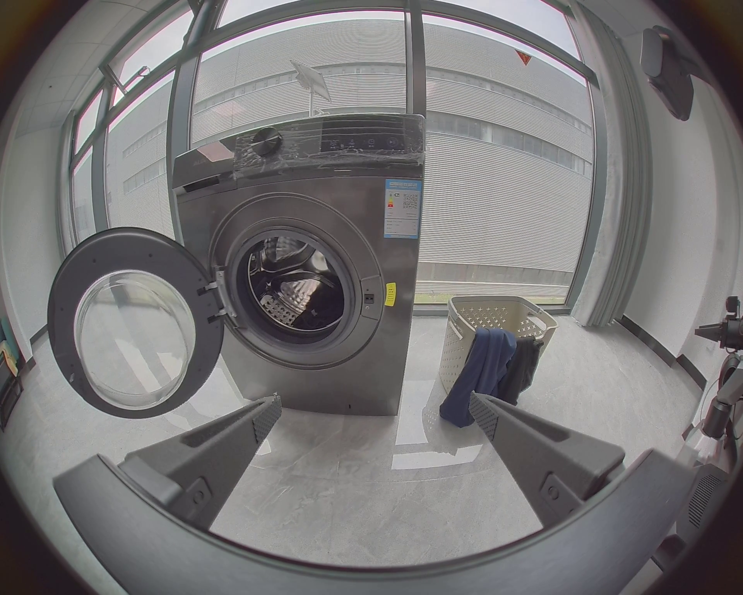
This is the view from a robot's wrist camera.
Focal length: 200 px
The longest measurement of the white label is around 10.7 centimetres.
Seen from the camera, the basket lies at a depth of 75.3 centimetres.
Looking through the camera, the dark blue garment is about 48.2 centimetres away.
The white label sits 33.8 centimetres from the camera.
